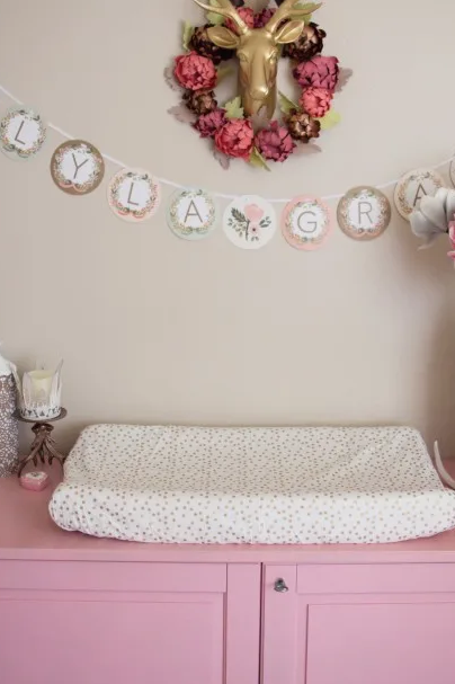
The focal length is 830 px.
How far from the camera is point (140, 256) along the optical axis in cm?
198

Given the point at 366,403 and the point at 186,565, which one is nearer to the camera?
the point at 186,565

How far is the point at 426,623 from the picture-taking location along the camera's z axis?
165cm

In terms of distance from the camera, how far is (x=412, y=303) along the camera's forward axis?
1.99 meters

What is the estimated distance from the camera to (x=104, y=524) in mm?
1622

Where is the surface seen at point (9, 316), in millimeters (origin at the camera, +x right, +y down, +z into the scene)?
(-525, -63, 2014)

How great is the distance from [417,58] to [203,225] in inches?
24.8

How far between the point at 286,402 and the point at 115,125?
0.78 metres

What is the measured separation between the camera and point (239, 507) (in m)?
1.61

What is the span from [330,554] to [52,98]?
1.19m

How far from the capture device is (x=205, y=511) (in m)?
1.61

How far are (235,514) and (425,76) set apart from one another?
3.57 ft

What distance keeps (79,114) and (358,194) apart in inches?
26.7

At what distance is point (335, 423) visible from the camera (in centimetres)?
206

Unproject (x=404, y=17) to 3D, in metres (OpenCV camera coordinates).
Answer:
(0.41, -0.75, 1.87)

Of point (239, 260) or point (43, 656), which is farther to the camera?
point (239, 260)

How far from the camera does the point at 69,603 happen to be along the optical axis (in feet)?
5.42

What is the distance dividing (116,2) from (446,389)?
1201mm

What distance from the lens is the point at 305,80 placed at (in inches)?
72.9

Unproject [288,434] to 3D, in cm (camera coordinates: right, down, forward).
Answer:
(15, 22, 197)

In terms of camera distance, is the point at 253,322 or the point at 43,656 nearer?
the point at 43,656
